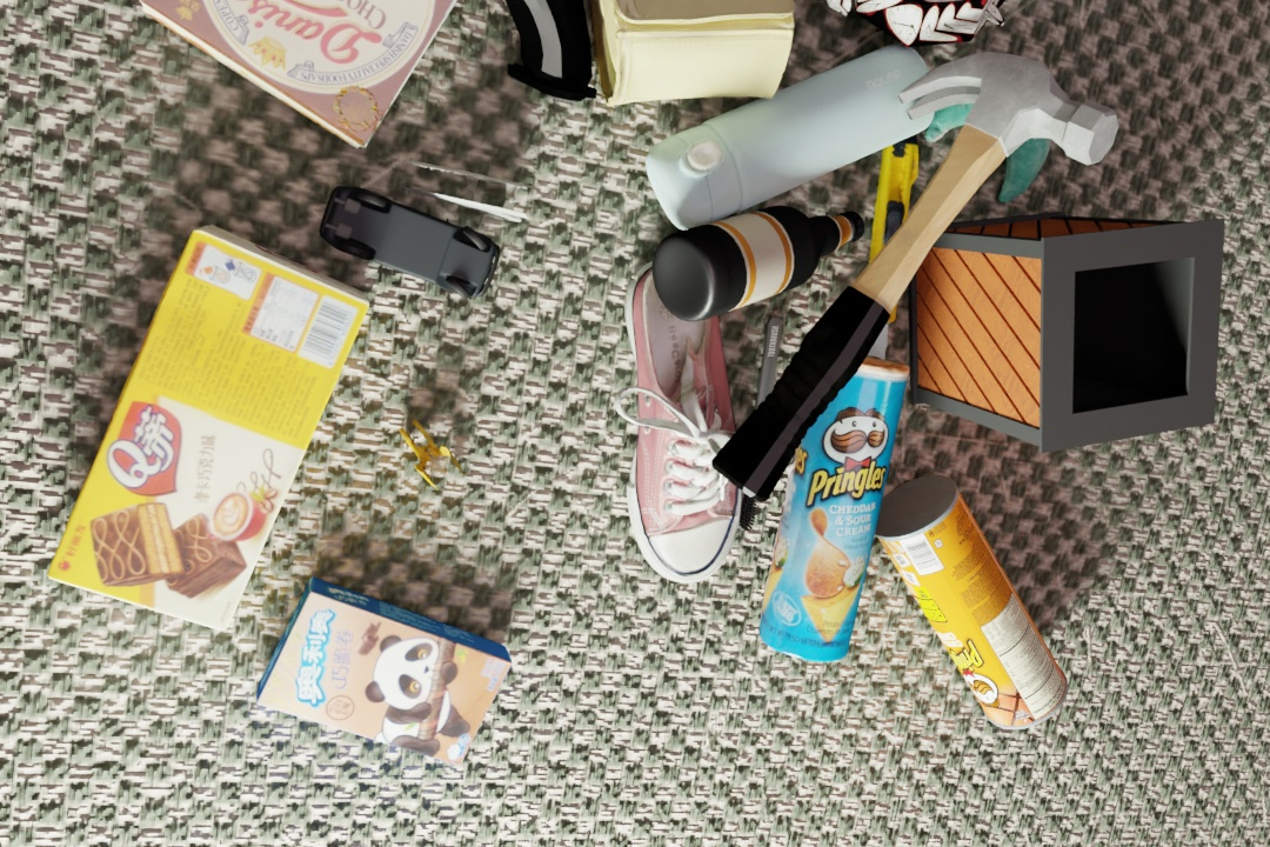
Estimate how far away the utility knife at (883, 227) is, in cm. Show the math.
Edge pixels: (902, 142), (873, 357)
Physical size across the line of sight ≈ 16.6 cm
Size in the image = √((902 − 873)² + (357 − 142)²) = 217 px
Focal length ≈ 1080 px
Distance from the camera = focal length × physical size / size in the image = 1080 × 16.6 / 217 = 82.6 cm
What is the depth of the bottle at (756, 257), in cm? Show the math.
Edge pixels: (653, 286), (864, 227)
Physical size across the line of sight ≈ 15.1 cm
Size in the image = √((864 − 653)² + (286 − 227)²) = 219 px
Distance from the camera = focal length × physical size / size in the image = 1080 × 15.1 / 219 = 74.5 cm
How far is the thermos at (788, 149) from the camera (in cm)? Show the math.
Edge pixels: (650, 186), (928, 67)
Physical size across the line of sight ≈ 20.9 cm
Size in the image = √((928 − 650)² + (186 − 67)²) = 302 px
Distance from the camera = focal length × physical size / size in the image = 1080 × 20.9 / 302 = 74.7 cm
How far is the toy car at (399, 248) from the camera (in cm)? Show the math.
Edge pixels: (325, 209), (493, 272)
Physical size across the line of sight ≈ 11.7 cm
Size in the image = √((493 − 325)² + (272 − 209)²) = 179 px
Distance from the camera = focal length × physical size / size in the image = 1080 × 11.7 / 179 = 70.6 cm
